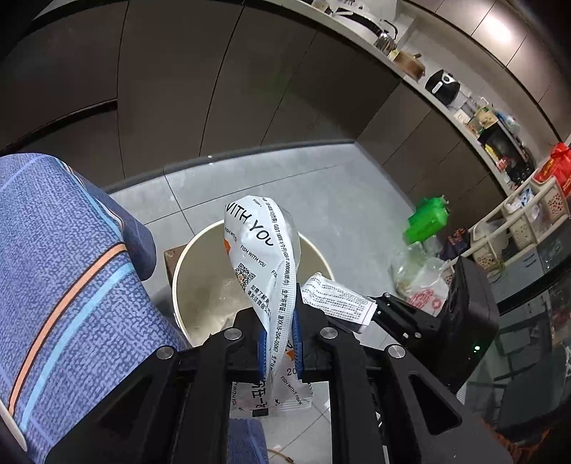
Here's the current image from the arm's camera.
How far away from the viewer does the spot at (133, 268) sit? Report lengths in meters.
About 0.108 m
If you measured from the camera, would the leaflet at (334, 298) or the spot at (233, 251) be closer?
The spot at (233, 251)
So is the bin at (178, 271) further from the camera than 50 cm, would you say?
No
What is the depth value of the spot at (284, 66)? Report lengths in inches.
About 25.8 in
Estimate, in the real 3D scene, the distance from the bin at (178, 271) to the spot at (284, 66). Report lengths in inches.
About 33.3 in
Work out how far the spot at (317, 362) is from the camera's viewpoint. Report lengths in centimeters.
About 6.7 cm
